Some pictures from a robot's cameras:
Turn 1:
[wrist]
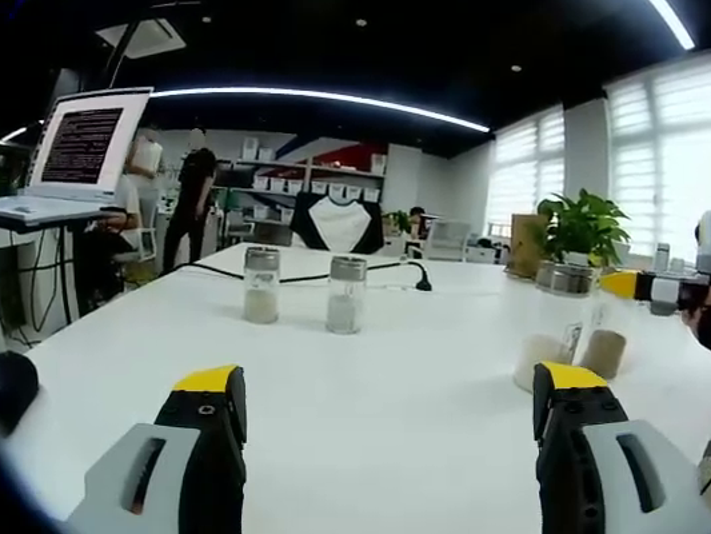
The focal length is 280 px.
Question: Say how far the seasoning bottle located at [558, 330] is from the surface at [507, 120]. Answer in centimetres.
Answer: Straight line: 416 cm.

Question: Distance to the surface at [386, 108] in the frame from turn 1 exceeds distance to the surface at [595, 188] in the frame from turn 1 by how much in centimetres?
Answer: It's 216 cm farther away.

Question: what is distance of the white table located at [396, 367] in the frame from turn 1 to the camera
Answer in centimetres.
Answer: 26 cm.

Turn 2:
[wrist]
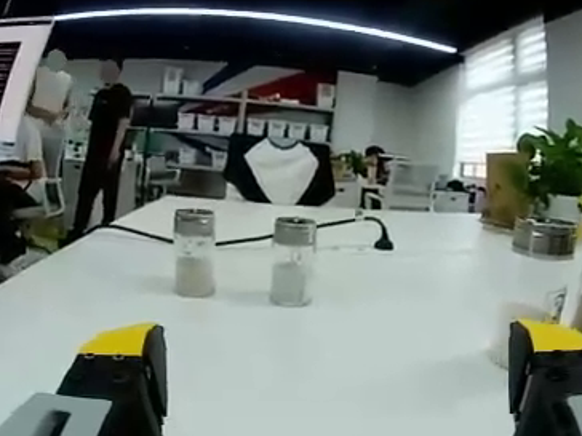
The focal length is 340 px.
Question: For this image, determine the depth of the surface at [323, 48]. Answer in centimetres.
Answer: The surface at [323, 48] sits about 467 cm away.

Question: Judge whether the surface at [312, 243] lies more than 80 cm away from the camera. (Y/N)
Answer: N.

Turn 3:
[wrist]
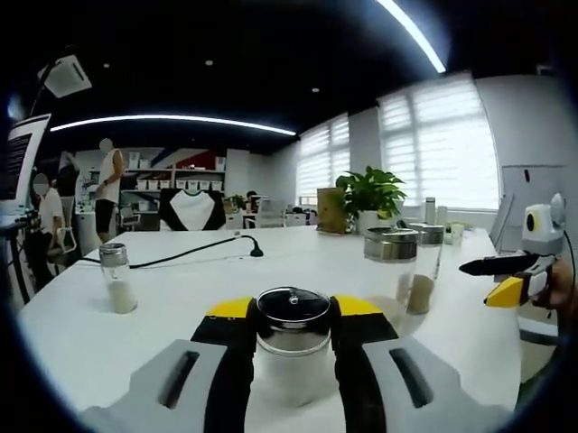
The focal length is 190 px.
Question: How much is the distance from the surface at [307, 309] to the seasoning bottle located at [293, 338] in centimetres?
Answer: Looks like 2 cm.

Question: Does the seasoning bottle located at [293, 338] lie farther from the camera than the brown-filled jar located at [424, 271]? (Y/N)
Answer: N.

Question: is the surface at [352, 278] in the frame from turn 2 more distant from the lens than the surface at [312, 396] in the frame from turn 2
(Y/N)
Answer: Y.

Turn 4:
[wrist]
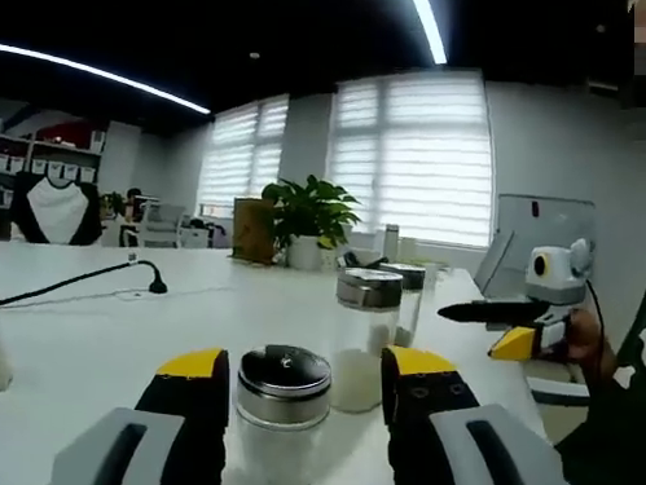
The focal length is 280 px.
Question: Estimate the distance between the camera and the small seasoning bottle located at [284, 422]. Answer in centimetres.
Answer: It's 10 cm away.

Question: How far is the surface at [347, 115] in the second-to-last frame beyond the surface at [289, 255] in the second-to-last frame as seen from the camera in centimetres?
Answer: 251 cm more distance.

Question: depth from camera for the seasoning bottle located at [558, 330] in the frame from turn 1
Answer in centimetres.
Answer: I'd estimate 18 cm.

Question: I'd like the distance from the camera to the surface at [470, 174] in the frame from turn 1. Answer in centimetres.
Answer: 437 cm.

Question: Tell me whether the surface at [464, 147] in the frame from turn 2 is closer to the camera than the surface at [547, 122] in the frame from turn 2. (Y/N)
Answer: N.

